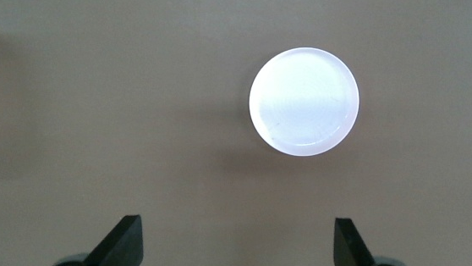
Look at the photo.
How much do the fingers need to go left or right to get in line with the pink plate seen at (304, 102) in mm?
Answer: right 85 mm
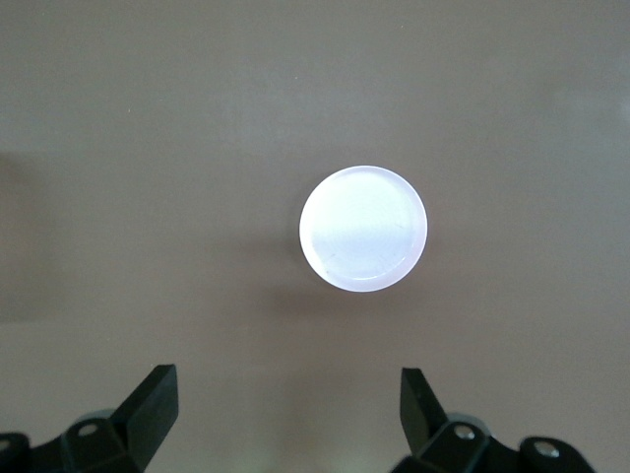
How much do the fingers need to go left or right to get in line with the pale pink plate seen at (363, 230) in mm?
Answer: right 83 mm
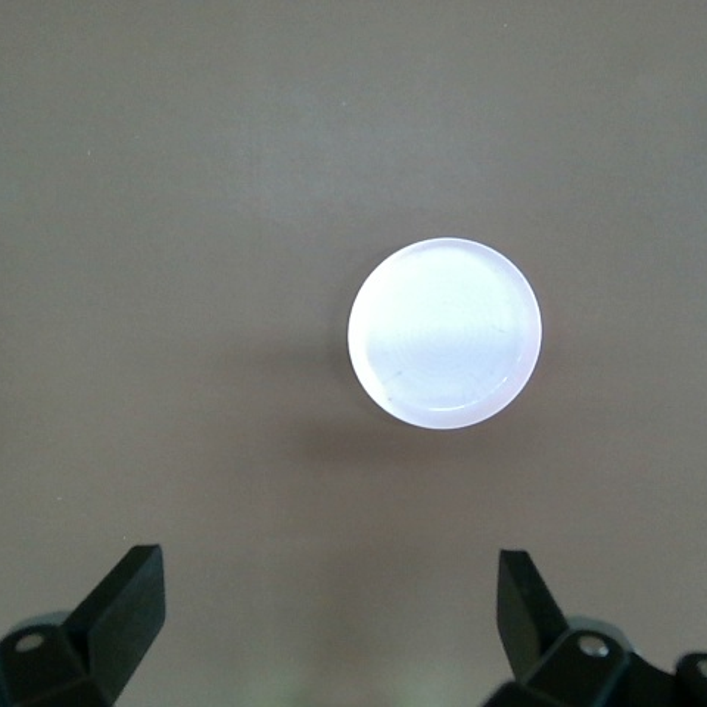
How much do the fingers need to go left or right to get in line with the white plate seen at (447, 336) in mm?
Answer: right 86 mm
